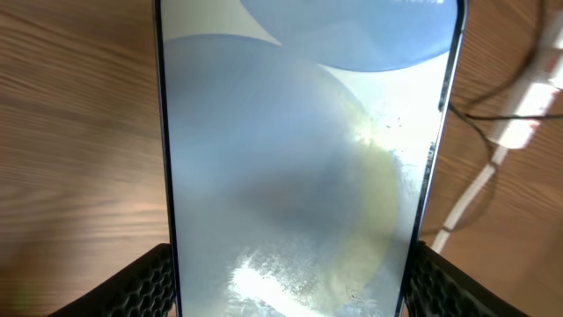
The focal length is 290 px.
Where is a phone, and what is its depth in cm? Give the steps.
Pixel: (307, 158)
Endpoints: (164, 158), (436, 158)
Size in the image = 436 − 164 = 272 px
Physical size ≈ 7.1 cm
Distance = focal length × physical size / size in the image = 290 × 7.1 / 272 = 7.6 cm
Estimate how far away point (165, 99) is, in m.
0.071
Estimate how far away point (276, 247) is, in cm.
8.3
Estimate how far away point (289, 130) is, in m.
0.074
